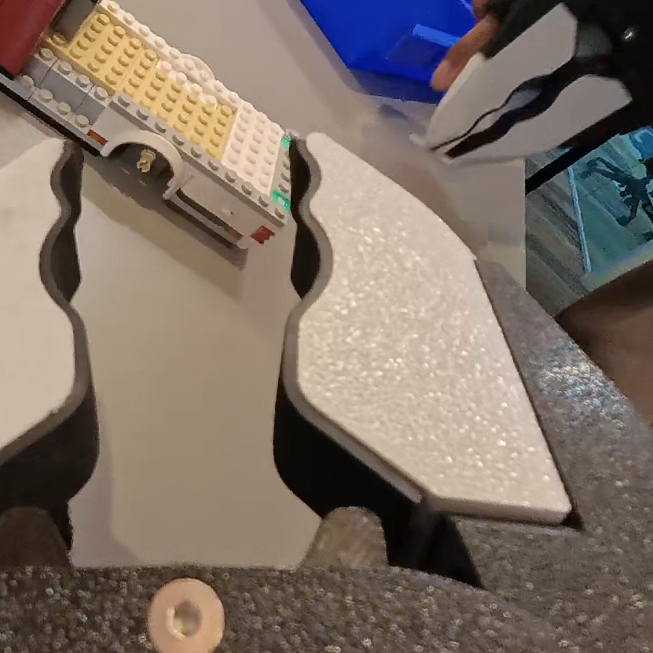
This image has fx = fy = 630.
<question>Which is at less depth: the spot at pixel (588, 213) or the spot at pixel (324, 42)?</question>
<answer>The spot at pixel (324, 42).</answer>
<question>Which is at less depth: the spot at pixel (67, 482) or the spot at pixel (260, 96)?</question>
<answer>The spot at pixel (67, 482).</answer>
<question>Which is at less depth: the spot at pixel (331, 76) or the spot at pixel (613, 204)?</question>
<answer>The spot at pixel (331, 76).</answer>
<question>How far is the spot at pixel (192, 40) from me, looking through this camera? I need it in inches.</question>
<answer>12.1 inches.</answer>
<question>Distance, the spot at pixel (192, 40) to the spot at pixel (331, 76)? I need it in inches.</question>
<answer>5.0 inches.</answer>
